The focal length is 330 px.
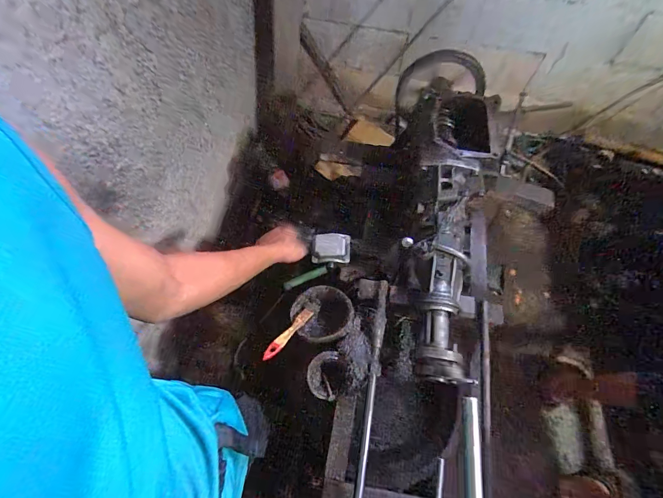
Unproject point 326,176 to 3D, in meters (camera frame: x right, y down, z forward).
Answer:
(-0.024, -0.333, 1.542)

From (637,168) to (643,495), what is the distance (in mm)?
1387

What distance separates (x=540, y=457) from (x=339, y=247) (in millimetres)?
1175

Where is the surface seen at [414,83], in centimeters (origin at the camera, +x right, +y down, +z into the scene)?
(23.1, -46.1, 93.0)

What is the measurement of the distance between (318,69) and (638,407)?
6.010ft

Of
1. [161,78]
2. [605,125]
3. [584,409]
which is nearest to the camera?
[161,78]

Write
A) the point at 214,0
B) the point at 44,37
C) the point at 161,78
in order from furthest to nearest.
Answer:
the point at 214,0 → the point at 161,78 → the point at 44,37

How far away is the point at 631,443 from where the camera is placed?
43.37 inches

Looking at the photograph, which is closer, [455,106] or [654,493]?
[455,106]

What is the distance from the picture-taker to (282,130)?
59.88 inches

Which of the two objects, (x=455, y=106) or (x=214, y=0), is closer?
(x=455, y=106)

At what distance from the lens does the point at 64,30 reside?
0.621 m

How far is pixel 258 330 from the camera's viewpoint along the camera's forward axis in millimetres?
722

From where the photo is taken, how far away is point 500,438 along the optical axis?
1.323 meters

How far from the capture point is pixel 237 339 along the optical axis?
0.706 m

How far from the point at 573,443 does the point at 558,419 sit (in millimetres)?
81

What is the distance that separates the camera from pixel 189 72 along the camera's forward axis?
103.2cm

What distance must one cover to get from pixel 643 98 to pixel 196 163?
1.841 metres

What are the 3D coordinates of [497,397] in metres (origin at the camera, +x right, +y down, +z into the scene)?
(0.689, 0.615, 1.382)

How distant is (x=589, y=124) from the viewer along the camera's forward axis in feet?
5.047

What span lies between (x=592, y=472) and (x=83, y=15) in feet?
6.209

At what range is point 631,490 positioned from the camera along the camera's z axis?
3.462 feet

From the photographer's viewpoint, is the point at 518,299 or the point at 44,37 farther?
the point at 518,299
